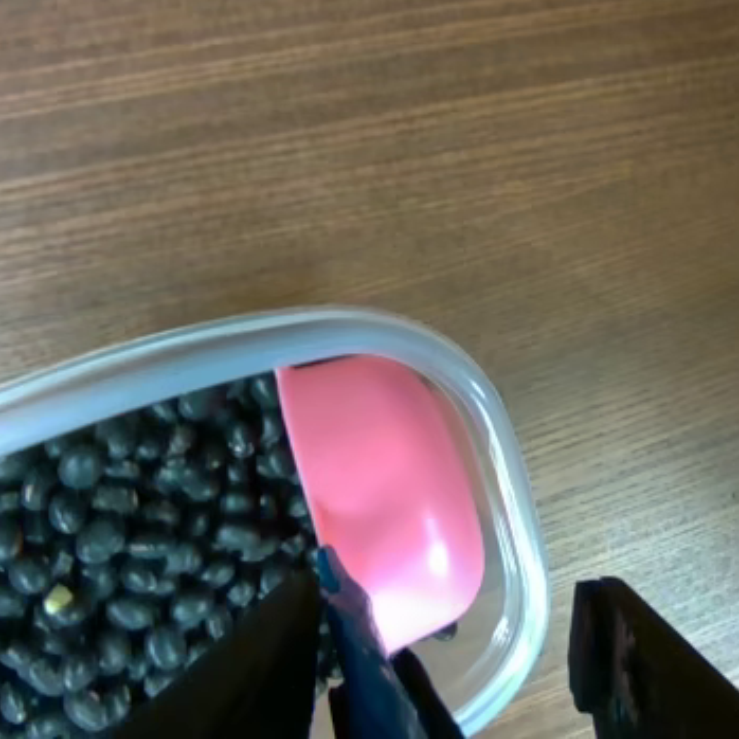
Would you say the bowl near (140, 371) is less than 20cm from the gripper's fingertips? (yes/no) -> Yes
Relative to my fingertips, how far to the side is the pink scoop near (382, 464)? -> 1.7cm to the left
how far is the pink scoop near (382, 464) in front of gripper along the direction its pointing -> About 6.2cm
